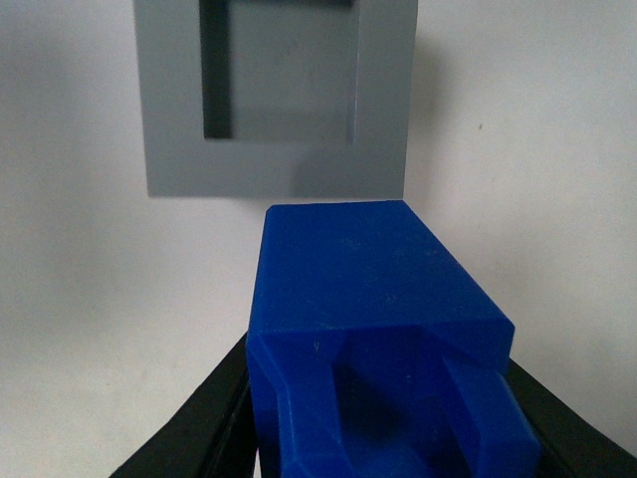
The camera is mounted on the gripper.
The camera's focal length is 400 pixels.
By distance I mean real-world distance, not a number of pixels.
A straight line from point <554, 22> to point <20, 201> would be 12 inches long.
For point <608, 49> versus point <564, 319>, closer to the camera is point <608, 49>.
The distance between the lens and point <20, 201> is 8 inches.
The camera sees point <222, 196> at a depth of 5 inches.
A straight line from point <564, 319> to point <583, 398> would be 3 inches long.
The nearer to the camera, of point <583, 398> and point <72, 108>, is point <72, 108>.
